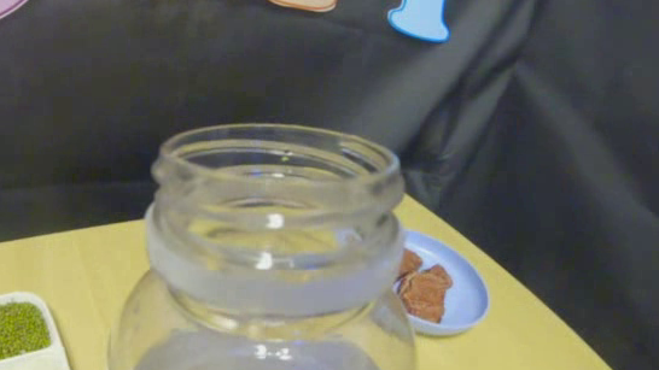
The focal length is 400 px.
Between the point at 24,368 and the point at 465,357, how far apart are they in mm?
436

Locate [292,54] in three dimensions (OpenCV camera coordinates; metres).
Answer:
(-0.051, -0.253, 0.631)

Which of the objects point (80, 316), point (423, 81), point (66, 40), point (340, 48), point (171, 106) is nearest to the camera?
point (80, 316)

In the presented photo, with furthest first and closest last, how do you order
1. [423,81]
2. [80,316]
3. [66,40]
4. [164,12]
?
1. [423,81]
2. [164,12]
3. [66,40]
4. [80,316]

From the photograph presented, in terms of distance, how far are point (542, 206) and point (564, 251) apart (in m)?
0.15

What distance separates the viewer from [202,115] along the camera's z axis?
589 mm

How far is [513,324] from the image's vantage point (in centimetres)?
46.7

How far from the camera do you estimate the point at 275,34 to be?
0.60 metres

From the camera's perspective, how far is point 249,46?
0.58 m

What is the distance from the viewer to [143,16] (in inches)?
18.09

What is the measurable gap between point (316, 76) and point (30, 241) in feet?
1.76

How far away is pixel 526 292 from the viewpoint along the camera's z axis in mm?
557

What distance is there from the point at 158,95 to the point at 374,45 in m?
0.41

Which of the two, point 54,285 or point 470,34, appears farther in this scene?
point 470,34

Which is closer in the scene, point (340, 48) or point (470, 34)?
point (340, 48)

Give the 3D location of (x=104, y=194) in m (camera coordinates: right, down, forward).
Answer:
(-0.344, 0.002, 0.545)

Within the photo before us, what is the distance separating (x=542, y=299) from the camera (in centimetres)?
97.7

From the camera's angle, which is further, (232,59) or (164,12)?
(232,59)

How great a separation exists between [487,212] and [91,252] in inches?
41.01

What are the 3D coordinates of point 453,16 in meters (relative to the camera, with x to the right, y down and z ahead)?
(0.294, -0.456, 0.798)

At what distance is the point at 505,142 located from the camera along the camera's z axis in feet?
3.49

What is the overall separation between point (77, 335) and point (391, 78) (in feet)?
2.40

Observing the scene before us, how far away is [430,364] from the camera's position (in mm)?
363
